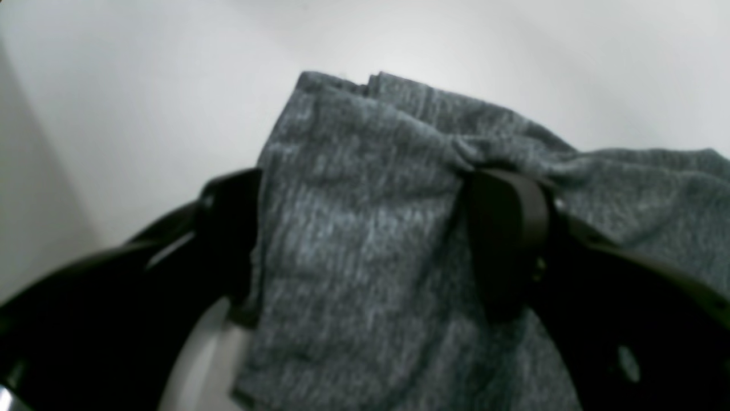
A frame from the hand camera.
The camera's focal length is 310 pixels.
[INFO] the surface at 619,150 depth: 13 centimetres
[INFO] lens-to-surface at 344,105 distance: 10 centimetres
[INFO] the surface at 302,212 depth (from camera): 10 centimetres
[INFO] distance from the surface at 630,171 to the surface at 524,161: 5 centimetres
